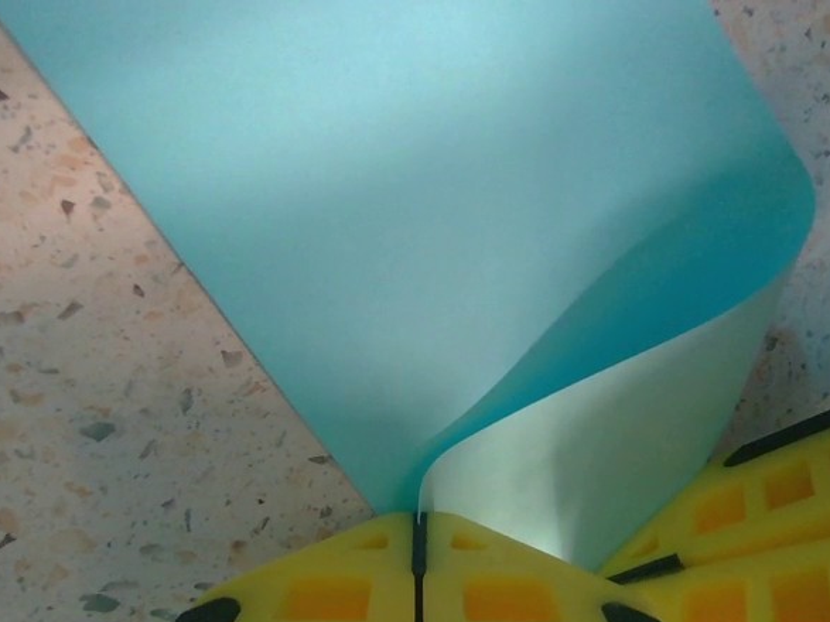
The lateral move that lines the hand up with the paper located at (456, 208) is 0.5 centimeters to the right.
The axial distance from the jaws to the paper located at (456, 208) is 2.2 centimeters.
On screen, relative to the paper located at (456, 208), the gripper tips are lower.
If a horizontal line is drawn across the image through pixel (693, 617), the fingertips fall above it.
